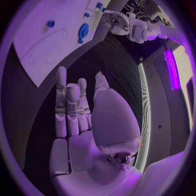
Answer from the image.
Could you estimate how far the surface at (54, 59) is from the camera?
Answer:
14.1 cm
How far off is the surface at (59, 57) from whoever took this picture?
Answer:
16.1 cm
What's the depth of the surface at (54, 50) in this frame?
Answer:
11.9 cm
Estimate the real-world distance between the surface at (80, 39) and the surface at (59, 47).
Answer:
11.0 cm
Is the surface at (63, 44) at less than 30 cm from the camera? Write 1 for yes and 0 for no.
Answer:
1
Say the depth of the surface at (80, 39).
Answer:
18.8 cm
